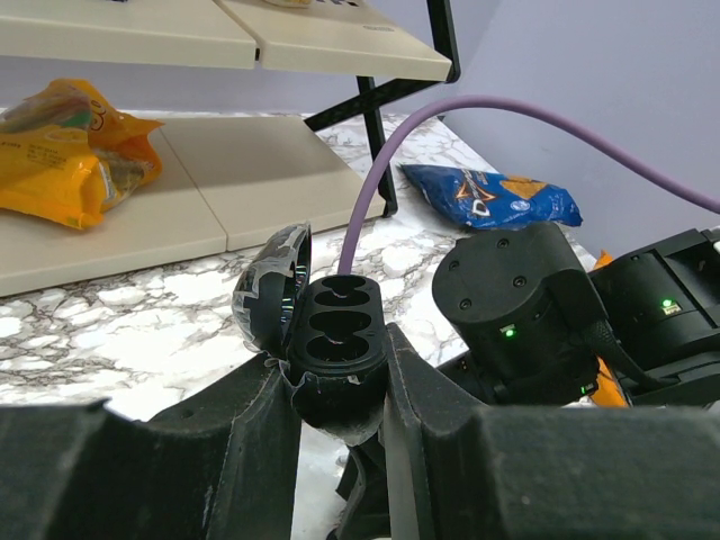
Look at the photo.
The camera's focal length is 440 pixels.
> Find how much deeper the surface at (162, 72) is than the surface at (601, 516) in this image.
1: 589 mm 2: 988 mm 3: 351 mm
1
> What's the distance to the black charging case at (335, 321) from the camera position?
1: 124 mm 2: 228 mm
1
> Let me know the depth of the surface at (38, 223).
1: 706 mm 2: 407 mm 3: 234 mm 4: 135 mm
2
